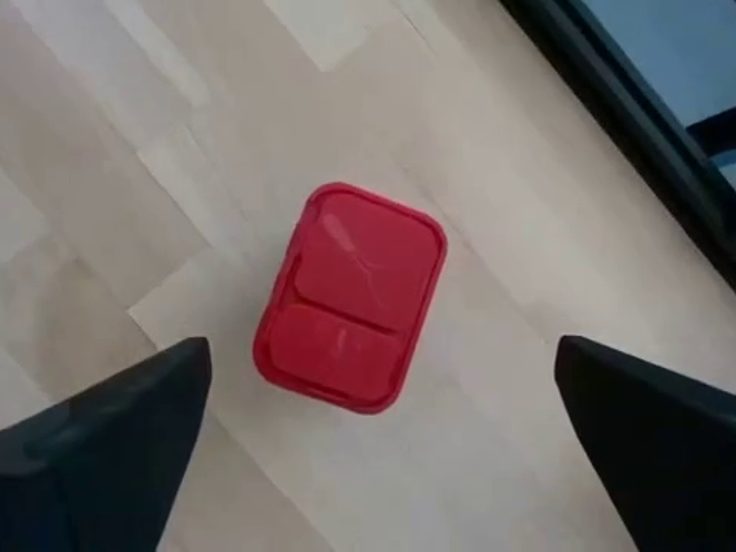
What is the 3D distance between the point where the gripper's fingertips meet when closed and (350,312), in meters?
0.04

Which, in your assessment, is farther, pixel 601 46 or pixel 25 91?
pixel 601 46

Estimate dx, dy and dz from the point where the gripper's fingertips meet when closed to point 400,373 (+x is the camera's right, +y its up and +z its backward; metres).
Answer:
(0.006, -0.011, -0.047)

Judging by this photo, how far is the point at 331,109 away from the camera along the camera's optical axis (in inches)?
9.48

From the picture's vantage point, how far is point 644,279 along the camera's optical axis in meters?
0.27

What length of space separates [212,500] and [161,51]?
0.21m

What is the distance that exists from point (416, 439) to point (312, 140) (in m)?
0.15

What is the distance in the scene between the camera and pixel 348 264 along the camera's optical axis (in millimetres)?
154

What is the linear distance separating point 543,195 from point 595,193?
0.096ft

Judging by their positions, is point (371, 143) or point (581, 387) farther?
point (371, 143)

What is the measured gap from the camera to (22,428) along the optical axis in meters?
0.06

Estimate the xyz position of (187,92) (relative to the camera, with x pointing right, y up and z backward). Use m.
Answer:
(-0.084, 0.086, -0.228)

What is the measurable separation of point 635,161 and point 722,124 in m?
0.05

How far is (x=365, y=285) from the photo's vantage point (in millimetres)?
154

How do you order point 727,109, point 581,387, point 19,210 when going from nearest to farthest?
point 581,387 < point 19,210 < point 727,109

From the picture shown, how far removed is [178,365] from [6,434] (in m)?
0.03

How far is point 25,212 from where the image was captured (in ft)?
0.69

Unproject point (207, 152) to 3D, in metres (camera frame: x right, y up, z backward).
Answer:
(-0.075, 0.057, -0.228)

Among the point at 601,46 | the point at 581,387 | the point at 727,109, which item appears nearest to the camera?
the point at 581,387

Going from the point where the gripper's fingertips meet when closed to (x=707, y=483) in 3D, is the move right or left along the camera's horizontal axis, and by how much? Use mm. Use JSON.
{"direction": "right", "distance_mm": 44}

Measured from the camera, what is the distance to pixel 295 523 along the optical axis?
0.727 feet

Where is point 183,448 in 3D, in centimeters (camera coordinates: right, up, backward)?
(-3.4, -3.2, -9.0)

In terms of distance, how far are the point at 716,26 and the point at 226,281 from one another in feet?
0.98

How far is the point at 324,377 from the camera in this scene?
15.0 cm

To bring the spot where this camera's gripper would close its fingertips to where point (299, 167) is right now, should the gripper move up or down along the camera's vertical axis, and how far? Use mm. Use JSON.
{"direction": "up", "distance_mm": 70}

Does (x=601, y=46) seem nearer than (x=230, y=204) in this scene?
No

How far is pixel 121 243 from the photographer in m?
0.22
